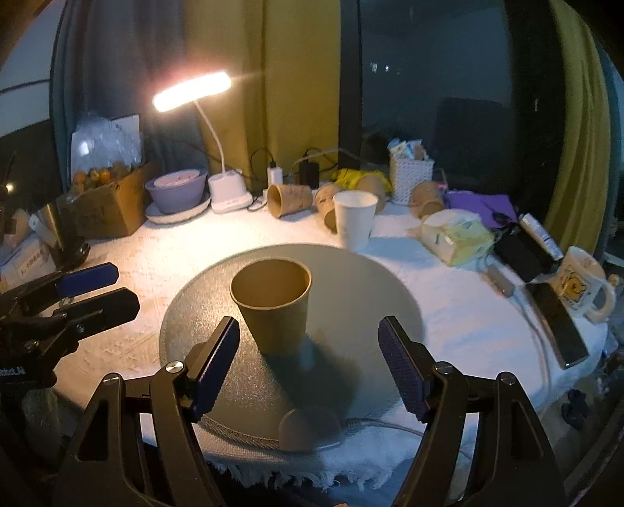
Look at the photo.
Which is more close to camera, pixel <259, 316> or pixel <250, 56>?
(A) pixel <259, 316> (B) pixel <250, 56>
A

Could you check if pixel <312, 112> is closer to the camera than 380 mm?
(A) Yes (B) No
B

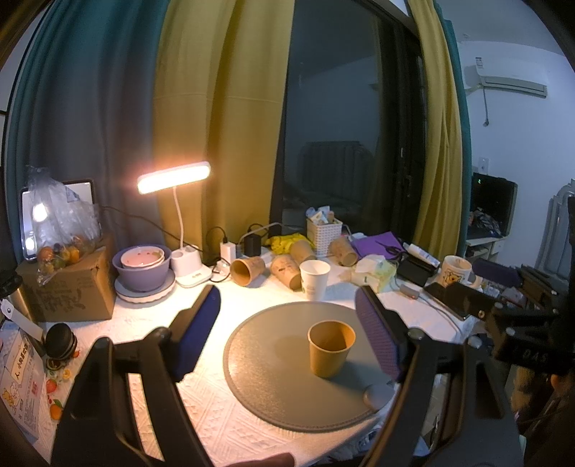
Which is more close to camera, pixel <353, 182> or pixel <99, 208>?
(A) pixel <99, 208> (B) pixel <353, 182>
A

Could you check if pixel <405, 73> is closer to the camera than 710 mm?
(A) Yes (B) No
B

